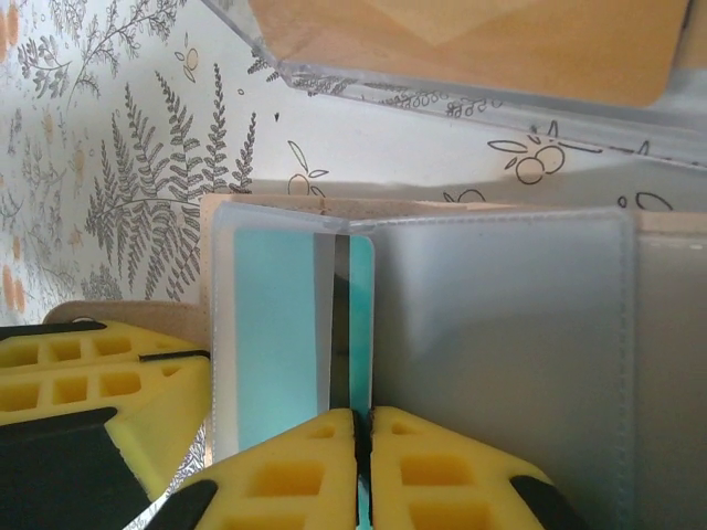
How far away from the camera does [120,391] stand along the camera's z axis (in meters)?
0.126

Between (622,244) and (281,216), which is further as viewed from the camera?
(281,216)

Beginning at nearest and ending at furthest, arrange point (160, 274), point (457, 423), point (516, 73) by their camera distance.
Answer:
point (516, 73), point (457, 423), point (160, 274)

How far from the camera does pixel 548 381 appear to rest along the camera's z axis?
0.076 m

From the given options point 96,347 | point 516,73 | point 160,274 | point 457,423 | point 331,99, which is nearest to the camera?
point 516,73

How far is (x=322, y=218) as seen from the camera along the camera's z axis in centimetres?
11.0

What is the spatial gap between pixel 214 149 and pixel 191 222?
0.098ft

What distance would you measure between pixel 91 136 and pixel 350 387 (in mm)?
206

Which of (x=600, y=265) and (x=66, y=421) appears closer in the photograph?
(x=600, y=265)

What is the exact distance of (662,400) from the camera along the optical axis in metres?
0.068

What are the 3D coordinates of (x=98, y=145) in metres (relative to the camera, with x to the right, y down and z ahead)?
(-0.129, -0.060, 0.214)

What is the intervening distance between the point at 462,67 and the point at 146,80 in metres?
0.152

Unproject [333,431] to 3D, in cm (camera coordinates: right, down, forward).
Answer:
(-0.4, 3.1, 8.0)

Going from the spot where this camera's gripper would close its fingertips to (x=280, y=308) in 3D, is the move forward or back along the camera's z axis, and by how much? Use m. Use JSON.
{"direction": "forward", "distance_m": 0.022}

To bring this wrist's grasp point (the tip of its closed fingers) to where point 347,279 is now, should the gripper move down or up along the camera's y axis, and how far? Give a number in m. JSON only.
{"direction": "up", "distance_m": 0.032}

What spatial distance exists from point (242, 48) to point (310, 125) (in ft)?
0.136

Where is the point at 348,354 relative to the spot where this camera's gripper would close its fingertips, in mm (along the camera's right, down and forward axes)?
(-3, -15, 4)

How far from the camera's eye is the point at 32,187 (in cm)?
29.9

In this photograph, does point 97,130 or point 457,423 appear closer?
point 457,423

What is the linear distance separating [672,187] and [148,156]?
180mm

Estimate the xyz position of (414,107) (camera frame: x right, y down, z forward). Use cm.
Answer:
(1.3, -3.4, 9.3)

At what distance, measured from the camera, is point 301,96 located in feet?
0.384

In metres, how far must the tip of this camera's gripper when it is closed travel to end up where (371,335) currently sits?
0.021

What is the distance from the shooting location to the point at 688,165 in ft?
0.209

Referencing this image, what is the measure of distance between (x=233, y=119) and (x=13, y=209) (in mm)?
309

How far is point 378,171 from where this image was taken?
102 millimetres

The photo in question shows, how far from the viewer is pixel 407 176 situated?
97 mm
